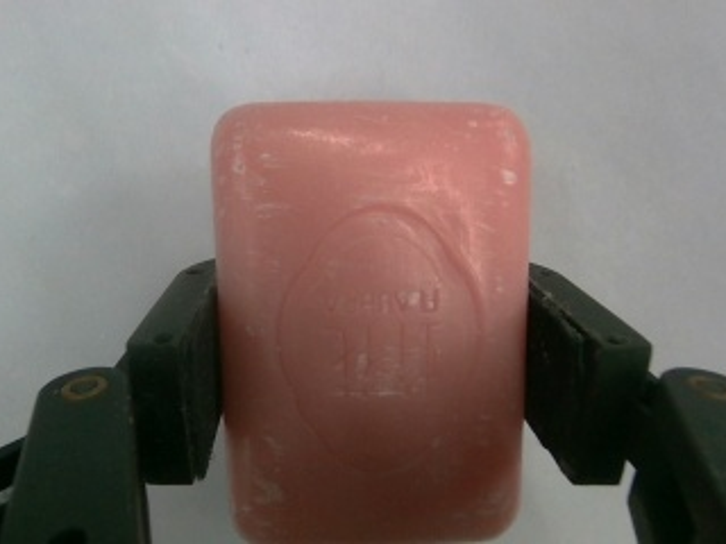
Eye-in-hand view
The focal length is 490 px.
proximity winner the spot at <441, 223> vs the spot at <359, 32>: The spot at <441, 223>.
farther item, the spot at <271, 137> vs the spot at <713, 309>: The spot at <713, 309>.
distance from the spot at <713, 309> to the spot at <602, 218>: 1.4 inches.
camera-to-spot at <602, 218> distance: 4.8 inches.
the spot at <271, 137> distance from the spot at <359, 32>: 2.0 inches.
